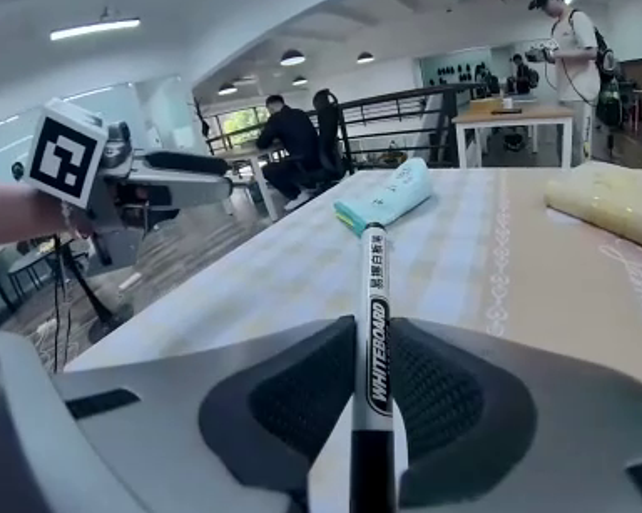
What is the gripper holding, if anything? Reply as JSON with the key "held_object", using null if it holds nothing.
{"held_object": "whiteboard marker"}
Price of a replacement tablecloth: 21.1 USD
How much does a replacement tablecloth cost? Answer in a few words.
21.1 USD
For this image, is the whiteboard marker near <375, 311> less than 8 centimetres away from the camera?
Nope
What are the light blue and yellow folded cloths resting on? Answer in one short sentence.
They are resting on the table with the checked covering.
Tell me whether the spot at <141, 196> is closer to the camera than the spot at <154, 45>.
Yep
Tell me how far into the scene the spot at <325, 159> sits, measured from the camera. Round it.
228 centimetres
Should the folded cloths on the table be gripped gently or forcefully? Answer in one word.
Gently
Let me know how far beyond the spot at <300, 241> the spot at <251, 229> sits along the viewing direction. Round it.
241 centimetres
